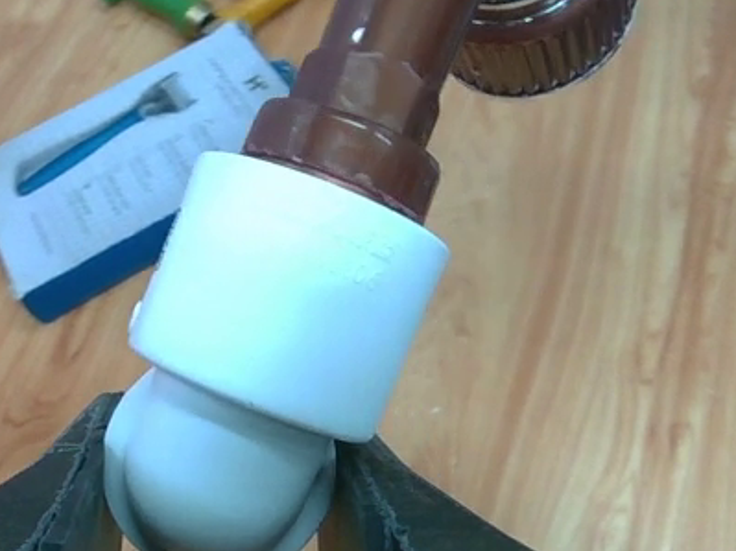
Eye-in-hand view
Need depth of the point at (345, 91) from the camera.
about 103 mm

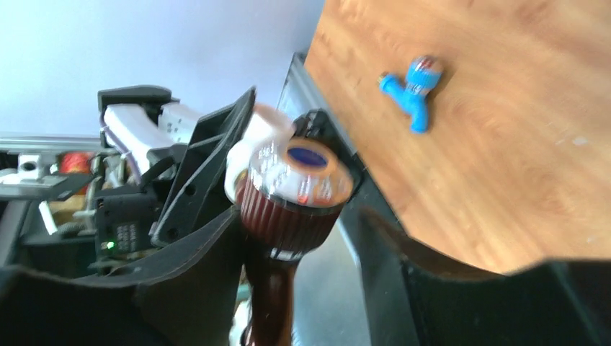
Need depth of the point at (599, 199) from the camera.
about 238 mm

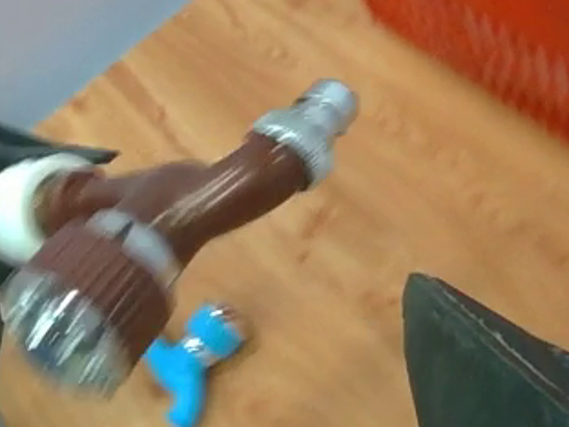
Need depth of the point at (256, 283) from the camera.
about 578 mm

